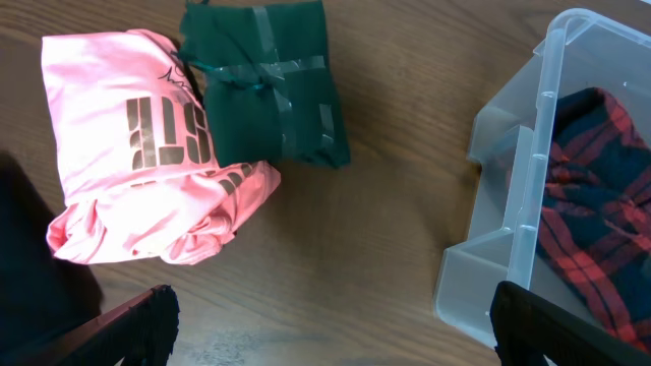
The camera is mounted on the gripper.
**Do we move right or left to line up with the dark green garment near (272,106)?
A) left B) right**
A)

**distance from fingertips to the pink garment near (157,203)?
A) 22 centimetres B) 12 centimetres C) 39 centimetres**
A)

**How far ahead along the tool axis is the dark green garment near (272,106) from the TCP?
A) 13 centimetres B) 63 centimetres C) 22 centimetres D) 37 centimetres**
C)

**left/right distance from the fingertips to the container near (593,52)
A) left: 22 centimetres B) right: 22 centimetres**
B)

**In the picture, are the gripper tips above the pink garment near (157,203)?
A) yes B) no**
B)

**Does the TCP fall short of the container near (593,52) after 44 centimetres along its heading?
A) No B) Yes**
A)

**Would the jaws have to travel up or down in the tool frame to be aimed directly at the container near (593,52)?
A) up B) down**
A)

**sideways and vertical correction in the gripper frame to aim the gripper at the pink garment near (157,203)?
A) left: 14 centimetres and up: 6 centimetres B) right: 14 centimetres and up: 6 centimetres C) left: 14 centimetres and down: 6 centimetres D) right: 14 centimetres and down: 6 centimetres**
C)

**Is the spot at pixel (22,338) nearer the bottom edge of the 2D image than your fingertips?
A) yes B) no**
A)

